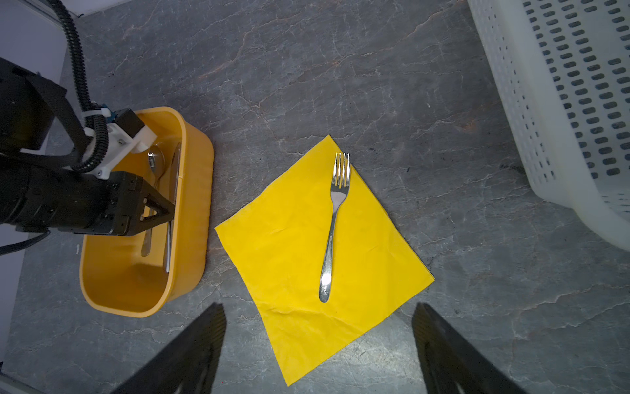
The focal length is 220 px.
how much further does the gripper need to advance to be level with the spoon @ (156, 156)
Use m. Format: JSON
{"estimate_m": 0.279}

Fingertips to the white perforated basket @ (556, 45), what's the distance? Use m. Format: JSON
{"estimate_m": 0.335}

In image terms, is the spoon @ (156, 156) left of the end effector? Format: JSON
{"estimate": true}

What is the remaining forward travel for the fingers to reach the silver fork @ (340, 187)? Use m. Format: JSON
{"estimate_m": 0.183}

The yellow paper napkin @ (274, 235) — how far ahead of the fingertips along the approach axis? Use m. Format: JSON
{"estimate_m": 0.172}

